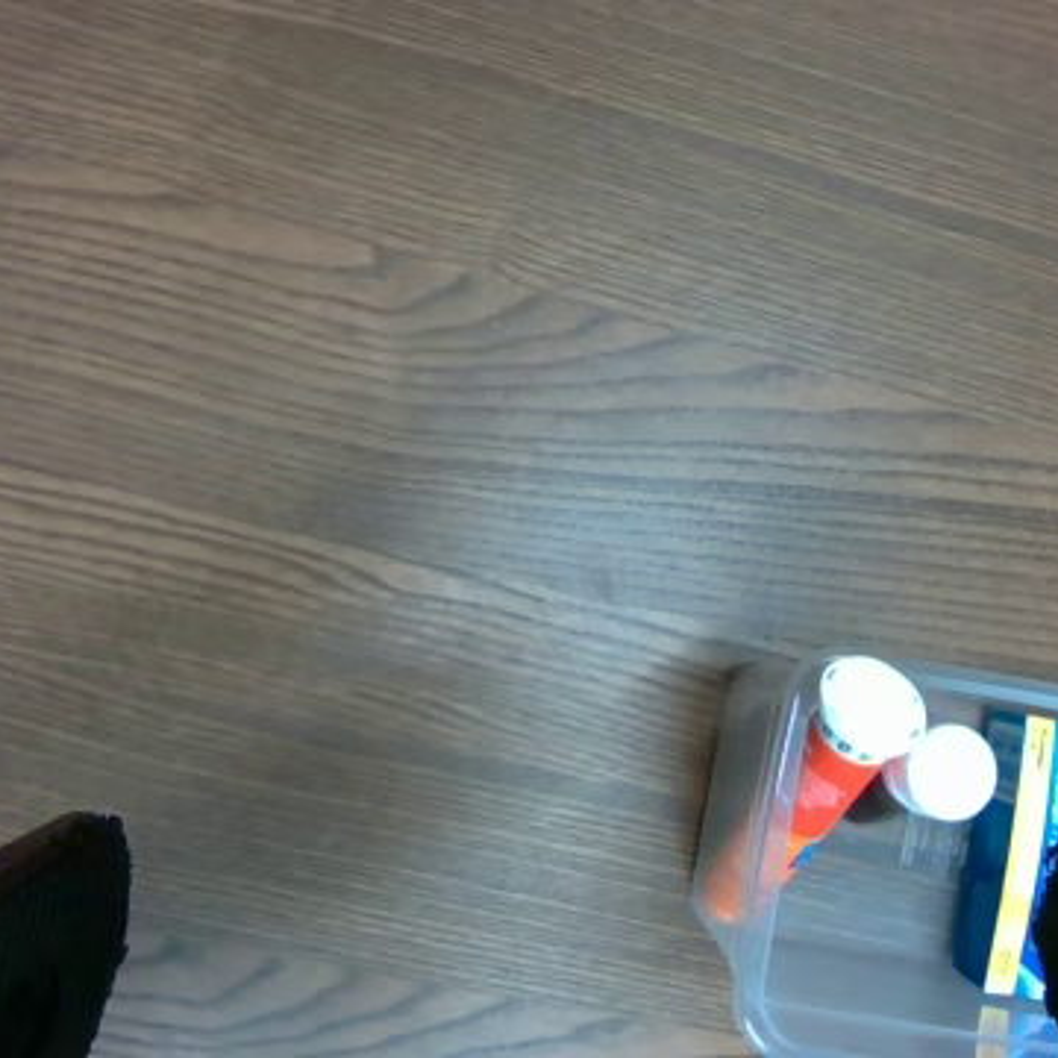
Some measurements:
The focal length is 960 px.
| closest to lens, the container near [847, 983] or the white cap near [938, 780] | The white cap |
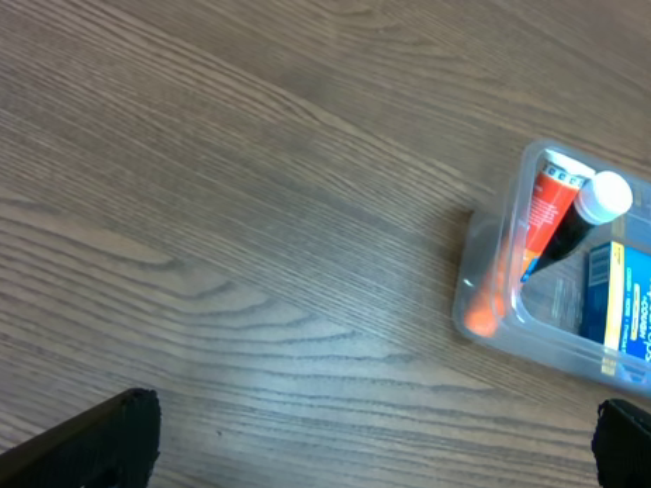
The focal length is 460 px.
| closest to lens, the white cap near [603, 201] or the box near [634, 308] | The white cap |
